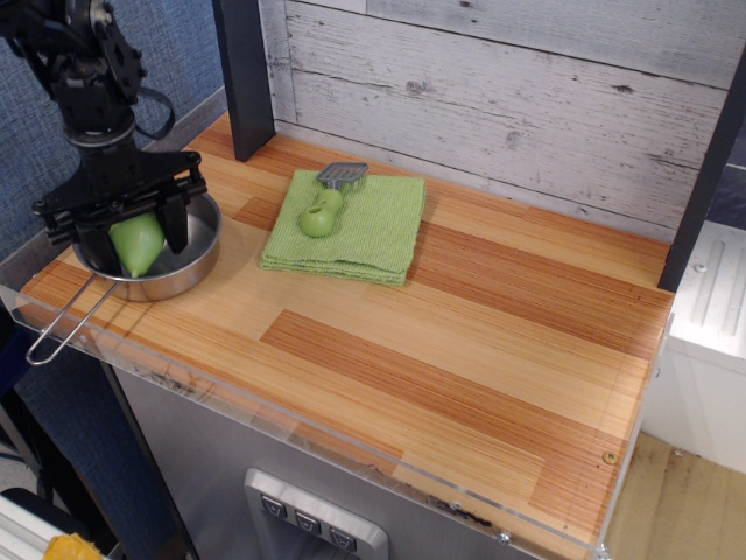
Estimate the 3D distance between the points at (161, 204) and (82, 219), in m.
0.048
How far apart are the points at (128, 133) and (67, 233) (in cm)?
8.4
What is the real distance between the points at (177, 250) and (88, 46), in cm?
16.9
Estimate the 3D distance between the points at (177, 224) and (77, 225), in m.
0.061
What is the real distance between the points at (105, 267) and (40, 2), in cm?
19.5
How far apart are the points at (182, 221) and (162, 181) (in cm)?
2.9
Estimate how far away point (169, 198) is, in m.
0.445
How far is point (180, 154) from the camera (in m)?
0.448
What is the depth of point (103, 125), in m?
0.386
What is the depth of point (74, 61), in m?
0.375
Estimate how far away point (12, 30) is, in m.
0.313
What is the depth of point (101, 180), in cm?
41.2
